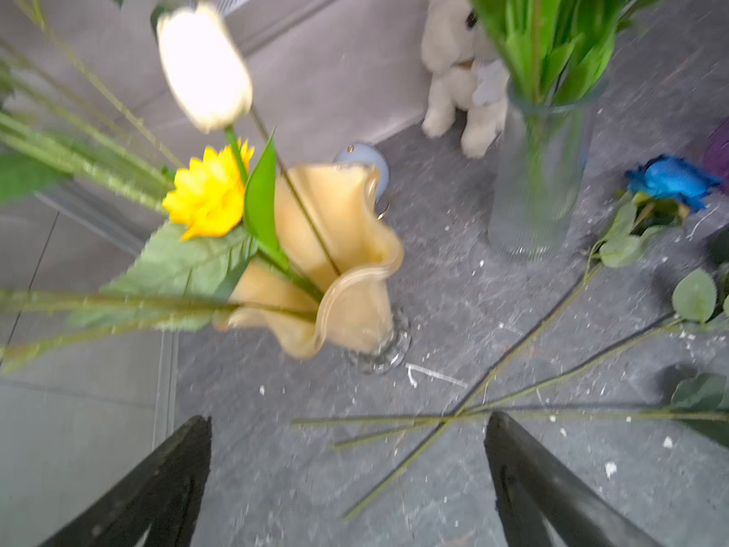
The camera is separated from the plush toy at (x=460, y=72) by 41.0cm.
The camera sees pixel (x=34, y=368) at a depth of 37.0cm.
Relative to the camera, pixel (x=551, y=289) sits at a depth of 36.9cm.
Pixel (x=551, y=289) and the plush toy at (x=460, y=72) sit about 28.6cm from each other.
